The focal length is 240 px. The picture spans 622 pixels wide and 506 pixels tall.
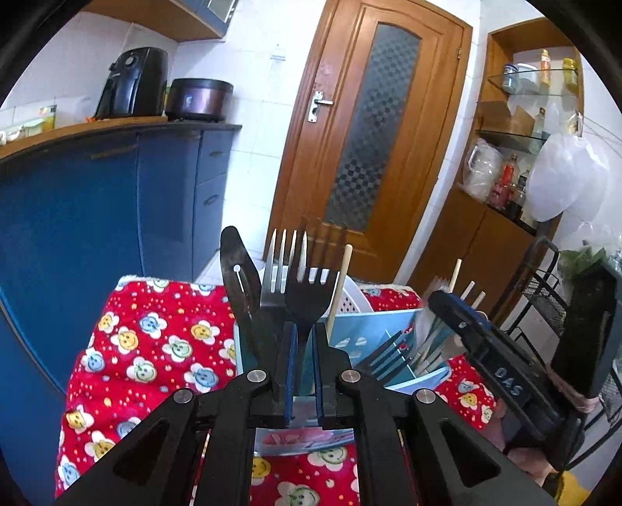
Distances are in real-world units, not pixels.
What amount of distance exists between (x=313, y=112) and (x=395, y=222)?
2.533 ft

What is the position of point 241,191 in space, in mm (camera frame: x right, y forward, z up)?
(-370, 1291, 427)

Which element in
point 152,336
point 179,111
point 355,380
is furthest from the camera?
point 179,111

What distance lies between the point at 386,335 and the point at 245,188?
1265mm

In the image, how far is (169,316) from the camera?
28.2cm

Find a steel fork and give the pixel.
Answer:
(277, 280)

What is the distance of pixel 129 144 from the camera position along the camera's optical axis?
40.3cm

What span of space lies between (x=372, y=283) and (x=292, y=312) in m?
1.489

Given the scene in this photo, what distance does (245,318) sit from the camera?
0.135 metres

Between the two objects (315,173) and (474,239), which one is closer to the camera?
(474,239)

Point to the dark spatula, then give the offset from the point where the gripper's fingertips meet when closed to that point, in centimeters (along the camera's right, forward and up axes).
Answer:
(238, 280), offset (-3.8, 0.2, 2.7)

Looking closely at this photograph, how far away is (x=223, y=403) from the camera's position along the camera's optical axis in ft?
0.205

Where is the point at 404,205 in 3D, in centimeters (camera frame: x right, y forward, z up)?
(56.5, 127.5, 35.4)

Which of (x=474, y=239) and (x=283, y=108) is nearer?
(x=474, y=239)

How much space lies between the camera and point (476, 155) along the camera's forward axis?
2.855 feet

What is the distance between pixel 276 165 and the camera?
1.214m

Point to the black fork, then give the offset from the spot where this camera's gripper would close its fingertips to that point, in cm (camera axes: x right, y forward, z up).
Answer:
(310, 299), offset (0.2, -0.8, 1.8)

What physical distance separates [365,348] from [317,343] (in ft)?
0.388

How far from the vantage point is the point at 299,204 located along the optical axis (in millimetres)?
1315

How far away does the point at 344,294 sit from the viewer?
1.050 feet

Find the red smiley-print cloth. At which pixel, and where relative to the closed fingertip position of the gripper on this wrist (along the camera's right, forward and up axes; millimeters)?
(155, 350), offset (-182, 106, -66)
